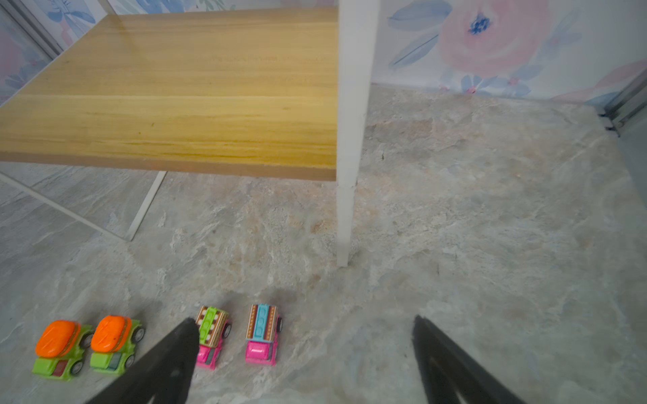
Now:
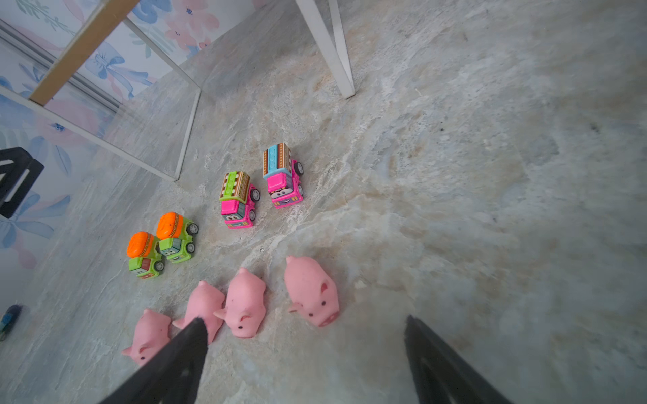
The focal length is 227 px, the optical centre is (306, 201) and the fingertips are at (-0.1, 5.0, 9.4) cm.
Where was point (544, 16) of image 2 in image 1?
[487, 293]
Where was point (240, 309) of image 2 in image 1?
out of view
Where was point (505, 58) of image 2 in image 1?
[458, 314]
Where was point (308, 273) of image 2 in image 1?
out of view
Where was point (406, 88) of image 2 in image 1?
[388, 290]
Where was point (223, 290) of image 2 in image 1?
out of view
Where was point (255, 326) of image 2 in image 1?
out of view
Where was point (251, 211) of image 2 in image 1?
[218, 352]
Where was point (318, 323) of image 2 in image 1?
out of view
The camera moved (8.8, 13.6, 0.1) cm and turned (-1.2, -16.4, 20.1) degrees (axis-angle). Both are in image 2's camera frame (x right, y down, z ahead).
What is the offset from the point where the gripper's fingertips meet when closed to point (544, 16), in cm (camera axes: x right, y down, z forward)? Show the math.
Match in image 1: (487, 293)
Lens distortion: small, but non-square pixels can throw off triangulation
Depth ≈ 17.2 cm
Right of the camera ≈ 18.1 cm
Down from the camera ≈ -13.1 cm
Offset = (right, down, depth) − fingertips = (18.1, -13.1, 17.2) − (-0.1, 5.0, 9.4) = (18.2, -18.1, 7.8) cm
Would the fingertips close on that exact spot? no
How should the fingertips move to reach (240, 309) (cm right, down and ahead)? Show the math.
Match in image 1: out of view, so can't triangulate
Depth ≈ 17.6 cm
Right of the camera ≈ -5.1 cm
Down from the camera ≈ 7.8 cm
Offset = (right, down, depth) − fingertips = (-5.1, 7.8, 17.6) − (-0.1, 5.0, 9.4) = (-5.0, 2.8, 8.2) cm
Would the fingertips close on that exact spot? no
